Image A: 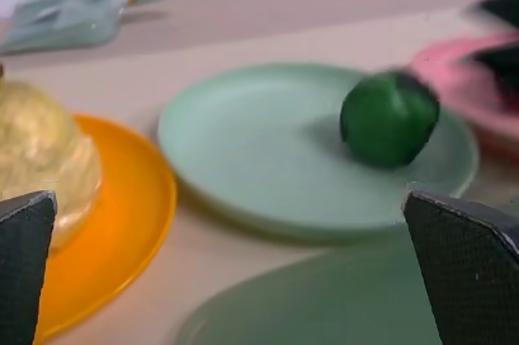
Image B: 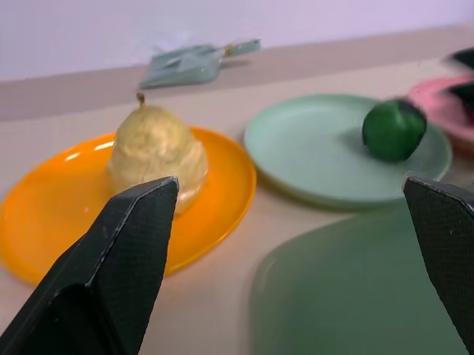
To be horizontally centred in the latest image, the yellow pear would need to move right.
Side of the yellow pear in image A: left.
